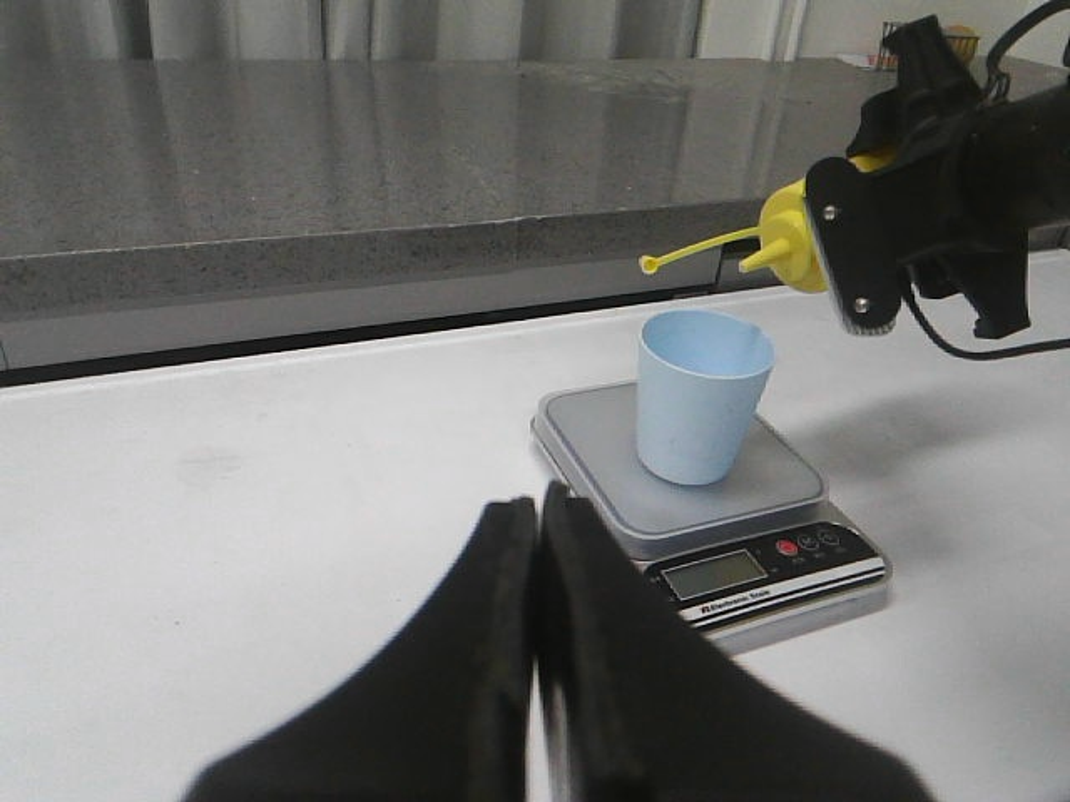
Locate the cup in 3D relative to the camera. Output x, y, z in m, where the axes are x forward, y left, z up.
(0.493, -0.101, 0.002)

